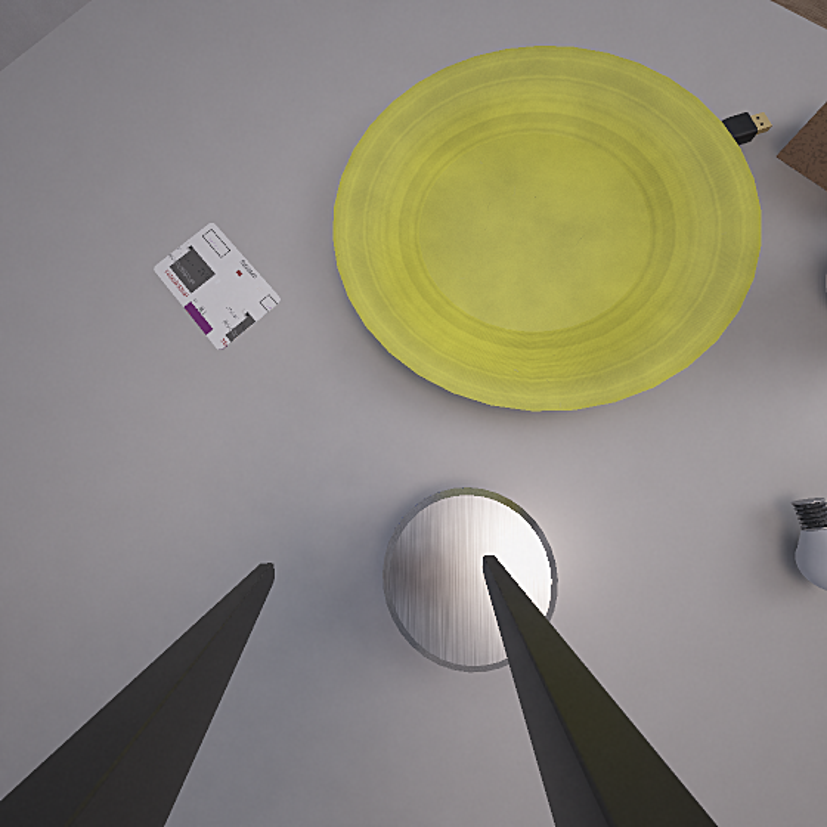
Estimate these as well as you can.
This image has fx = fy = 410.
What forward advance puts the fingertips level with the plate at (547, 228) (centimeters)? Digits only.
16.5
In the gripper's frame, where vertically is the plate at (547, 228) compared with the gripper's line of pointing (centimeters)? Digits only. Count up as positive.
14.2
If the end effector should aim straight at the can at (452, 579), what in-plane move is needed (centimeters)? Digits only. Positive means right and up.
[3.1, -4.3]
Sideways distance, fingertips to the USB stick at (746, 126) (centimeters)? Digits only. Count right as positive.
22.9
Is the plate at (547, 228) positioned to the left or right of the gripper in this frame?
right
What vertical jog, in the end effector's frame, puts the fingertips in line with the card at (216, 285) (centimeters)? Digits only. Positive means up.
10.8
